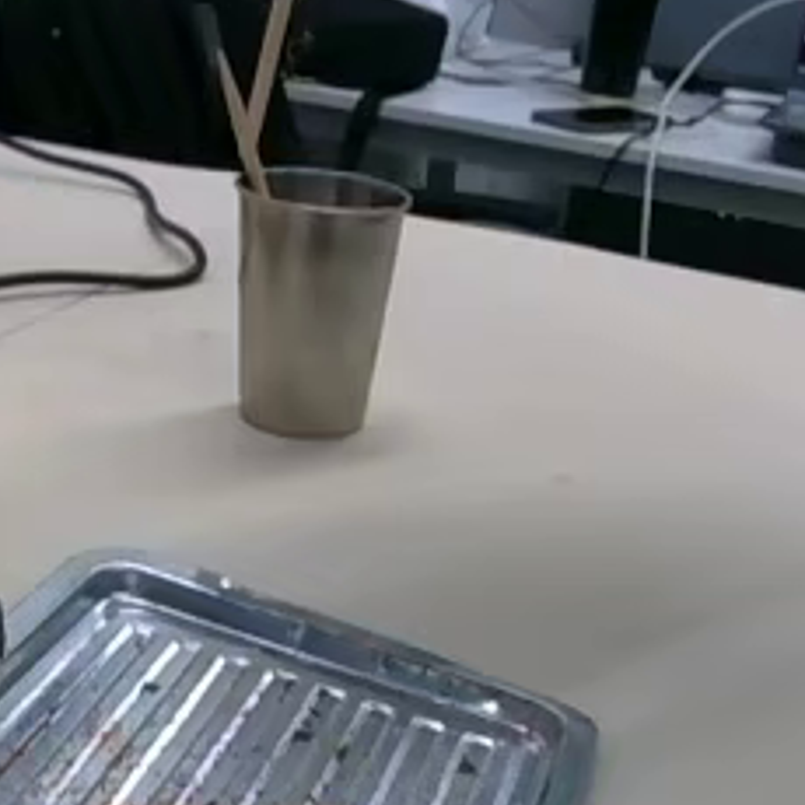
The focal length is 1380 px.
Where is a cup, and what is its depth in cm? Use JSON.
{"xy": [320, 239], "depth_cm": 47.0}
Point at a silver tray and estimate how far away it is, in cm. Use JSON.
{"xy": [187, 729], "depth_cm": 32.9}
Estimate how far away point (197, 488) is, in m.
0.466
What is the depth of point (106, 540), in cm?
42.1
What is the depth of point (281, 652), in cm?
36.3
